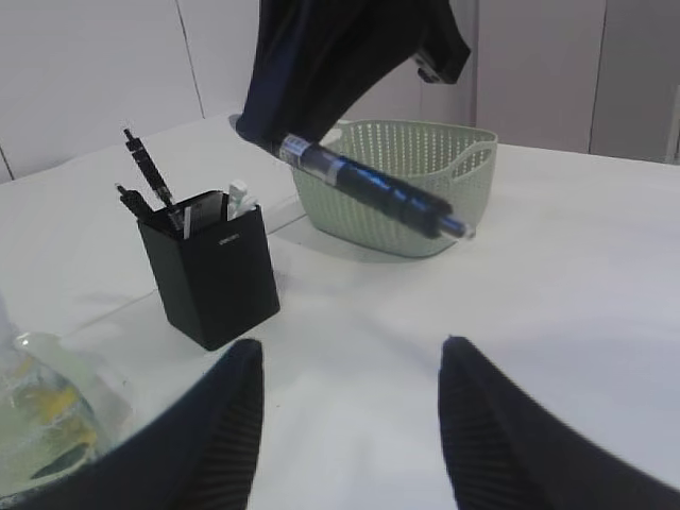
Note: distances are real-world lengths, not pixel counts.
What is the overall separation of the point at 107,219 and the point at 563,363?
60.3 cm

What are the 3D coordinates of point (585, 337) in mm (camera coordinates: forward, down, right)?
(389, 74, 181)

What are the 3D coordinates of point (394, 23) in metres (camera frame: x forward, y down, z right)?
(0.202, -0.082, 0.021)

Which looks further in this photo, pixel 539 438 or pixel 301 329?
pixel 301 329

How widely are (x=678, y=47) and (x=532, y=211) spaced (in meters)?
1.319

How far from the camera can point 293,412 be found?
35.7cm

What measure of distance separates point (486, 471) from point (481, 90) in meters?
2.046

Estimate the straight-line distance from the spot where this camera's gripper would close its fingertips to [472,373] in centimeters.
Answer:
3.2

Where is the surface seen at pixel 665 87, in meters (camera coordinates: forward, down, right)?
(1.581, -0.450, 0.975)

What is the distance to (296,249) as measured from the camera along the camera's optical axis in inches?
22.71

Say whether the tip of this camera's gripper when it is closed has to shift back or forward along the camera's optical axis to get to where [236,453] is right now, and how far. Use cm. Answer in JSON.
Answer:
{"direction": "back", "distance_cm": 2.5}

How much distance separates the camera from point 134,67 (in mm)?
1051

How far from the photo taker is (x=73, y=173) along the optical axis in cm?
92.8

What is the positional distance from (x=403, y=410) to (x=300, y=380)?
0.266ft

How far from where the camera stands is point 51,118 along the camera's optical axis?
975 millimetres

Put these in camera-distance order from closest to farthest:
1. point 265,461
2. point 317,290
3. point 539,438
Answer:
1. point 539,438
2. point 265,461
3. point 317,290

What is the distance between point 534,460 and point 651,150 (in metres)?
1.889

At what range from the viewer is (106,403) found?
0.390m

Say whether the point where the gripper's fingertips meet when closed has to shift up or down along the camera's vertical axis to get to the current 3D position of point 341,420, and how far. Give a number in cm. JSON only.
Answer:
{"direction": "down", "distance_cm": 8.9}

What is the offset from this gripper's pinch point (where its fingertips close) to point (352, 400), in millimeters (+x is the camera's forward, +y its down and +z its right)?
(241, 80, 6)

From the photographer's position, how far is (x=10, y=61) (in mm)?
901

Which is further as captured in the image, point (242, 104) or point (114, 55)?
point (242, 104)

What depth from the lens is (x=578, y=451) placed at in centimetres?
7.4

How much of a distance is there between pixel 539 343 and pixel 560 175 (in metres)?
0.344

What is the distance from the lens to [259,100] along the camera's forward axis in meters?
0.193

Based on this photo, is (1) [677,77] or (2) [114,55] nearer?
(2) [114,55]

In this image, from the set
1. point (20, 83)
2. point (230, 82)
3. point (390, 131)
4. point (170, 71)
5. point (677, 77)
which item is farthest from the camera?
point (677, 77)
